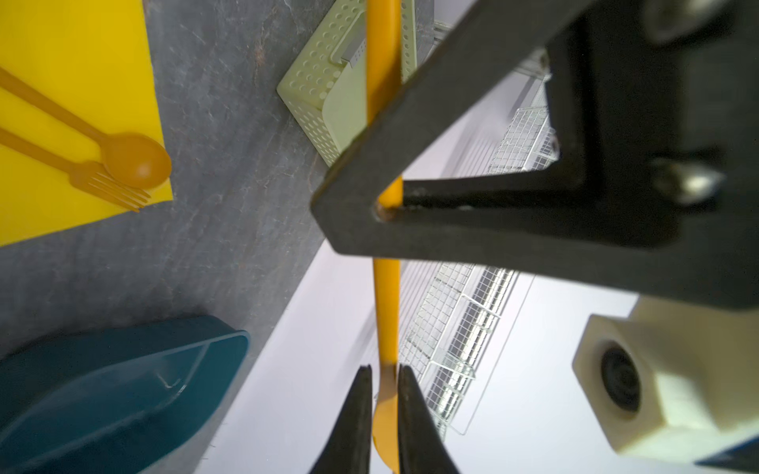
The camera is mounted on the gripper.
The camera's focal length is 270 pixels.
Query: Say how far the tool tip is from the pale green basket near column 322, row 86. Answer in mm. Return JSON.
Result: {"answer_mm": 295}
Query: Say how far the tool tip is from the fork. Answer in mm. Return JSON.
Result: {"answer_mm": 268}
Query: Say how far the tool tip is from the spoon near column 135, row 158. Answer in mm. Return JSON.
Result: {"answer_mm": 259}
